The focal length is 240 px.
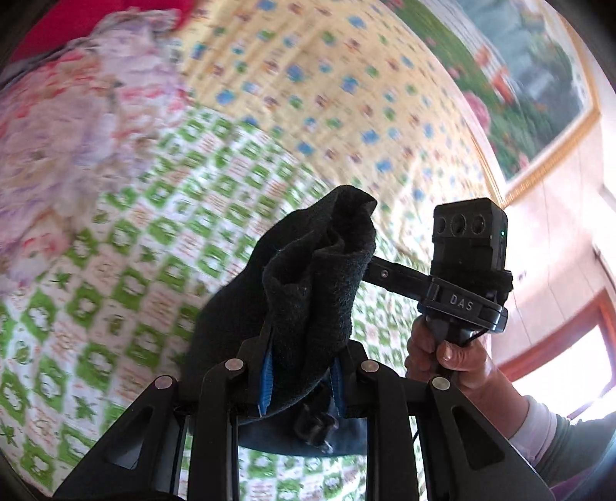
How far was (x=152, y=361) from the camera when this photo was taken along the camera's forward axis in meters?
0.191

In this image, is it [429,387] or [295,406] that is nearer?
[429,387]

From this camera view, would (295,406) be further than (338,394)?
Yes

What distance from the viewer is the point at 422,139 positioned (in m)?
0.436

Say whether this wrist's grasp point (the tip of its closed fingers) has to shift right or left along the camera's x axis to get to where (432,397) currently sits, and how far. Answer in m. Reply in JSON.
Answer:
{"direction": "right", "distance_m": 0.043}

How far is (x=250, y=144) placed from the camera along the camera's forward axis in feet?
1.370

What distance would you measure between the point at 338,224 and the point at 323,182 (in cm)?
42.2

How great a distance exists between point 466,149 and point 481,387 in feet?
2.226

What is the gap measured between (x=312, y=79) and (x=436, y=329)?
0.446m

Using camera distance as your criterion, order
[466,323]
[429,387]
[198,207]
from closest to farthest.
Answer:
[429,387], [466,323], [198,207]

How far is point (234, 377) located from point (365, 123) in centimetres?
48.8

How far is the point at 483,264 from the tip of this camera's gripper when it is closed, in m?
0.154

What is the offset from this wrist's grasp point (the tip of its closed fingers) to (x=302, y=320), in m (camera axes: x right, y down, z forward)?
(0.000, -0.010, -0.037)

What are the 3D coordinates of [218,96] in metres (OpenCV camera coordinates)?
(-0.163, -0.313, 0.358)

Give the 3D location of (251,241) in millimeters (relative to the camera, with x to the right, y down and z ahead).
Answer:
(-80, -27, 366)

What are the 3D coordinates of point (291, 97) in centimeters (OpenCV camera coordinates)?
(-2.2, -31.0, 38.1)

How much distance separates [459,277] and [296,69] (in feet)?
1.399

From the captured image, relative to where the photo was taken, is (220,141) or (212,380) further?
(220,141)

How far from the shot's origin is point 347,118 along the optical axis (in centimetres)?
40.8

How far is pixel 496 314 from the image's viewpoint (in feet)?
0.424

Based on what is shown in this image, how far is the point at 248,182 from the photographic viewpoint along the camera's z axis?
16.04 inches

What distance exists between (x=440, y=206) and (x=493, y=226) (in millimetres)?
76

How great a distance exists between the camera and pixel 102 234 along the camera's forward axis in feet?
0.664

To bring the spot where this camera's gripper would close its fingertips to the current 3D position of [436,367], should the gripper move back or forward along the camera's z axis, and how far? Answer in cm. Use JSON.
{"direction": "forward", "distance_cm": 5.4}

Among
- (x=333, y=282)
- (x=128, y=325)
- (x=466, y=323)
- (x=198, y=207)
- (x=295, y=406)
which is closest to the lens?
(x=333, y=282)

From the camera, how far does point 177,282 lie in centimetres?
25.7

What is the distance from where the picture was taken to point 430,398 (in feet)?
0.199
